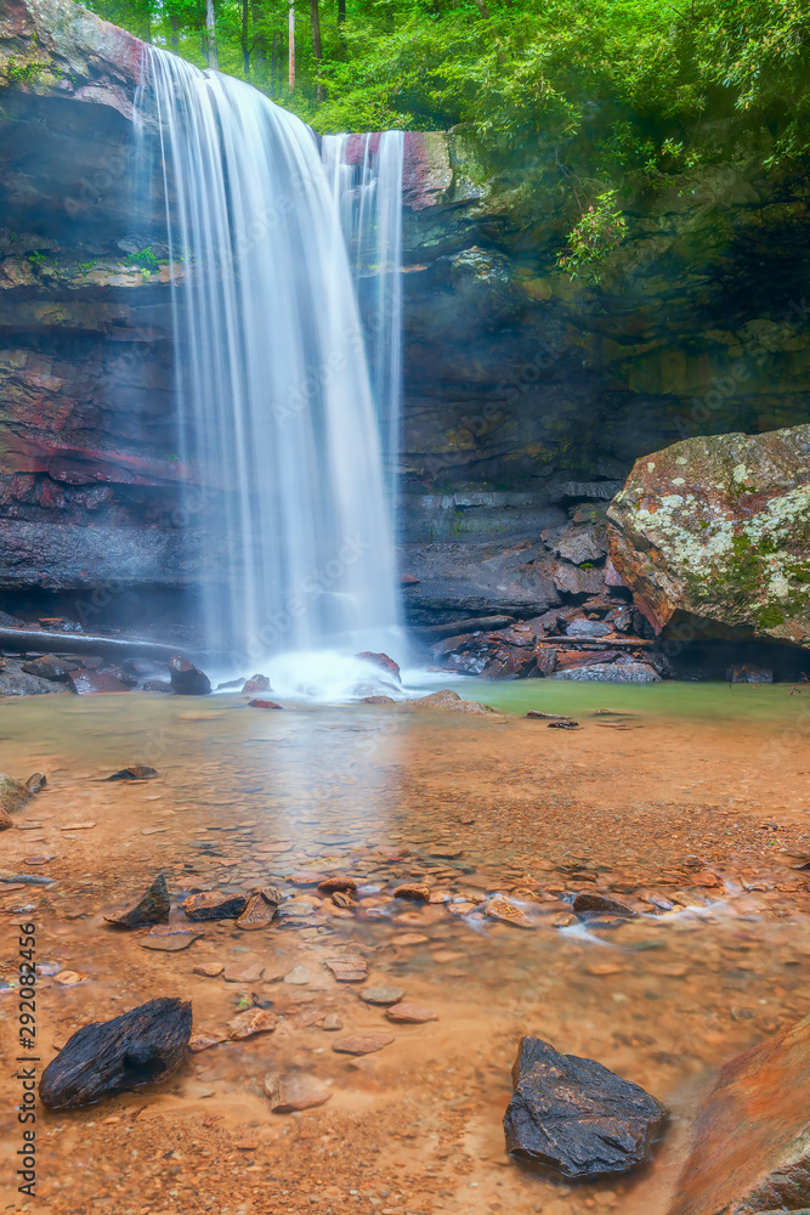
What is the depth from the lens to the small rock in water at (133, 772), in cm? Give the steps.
Edges: (103, 780), (158, 776)
Physical size across the view ≈ 33.5 cm
Apparent size = sqrt((158 - 103)^2 + (780 - 776)^2) = 55 px
Focal length ≈ 670 px
Distance = focal length * physical size / apparent size = 670 * 33.5 / 55 = 408.1 cm
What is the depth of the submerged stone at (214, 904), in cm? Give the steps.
Edges: (181, 906), (246, 903)
Physical size across the view ≈ 22.1 cm
Apparent size = sqrt((246 - 181)^2 + (906 - 903)^2) = 65 px
Distance = focal length * physical size / apparent size = 670 * 22.1 / 65 = 227.8 cm
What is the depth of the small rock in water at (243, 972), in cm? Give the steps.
Edges: (222, 973), (263, 972)
Physical size across the view ≈ 11.7 cm
Apparent size = sqrt((263 - 222)^2 + (973 - 972)^2) = 41 px
Distance = focal length * physical size / apparent size = 670 * 11.7 / 41 = 191.2 cm
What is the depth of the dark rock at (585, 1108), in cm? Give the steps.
Edges: (512, 1073), (658, 1131)
Physical size across the view ≈ 31.4 cm
Apparent size = sqrt((658 - 512)^2 + (1131 - 1073)^2) = 157 px
Distance = focal length * physical size / apparent size = 670 * 31.4 / 157 = 134.0 cm
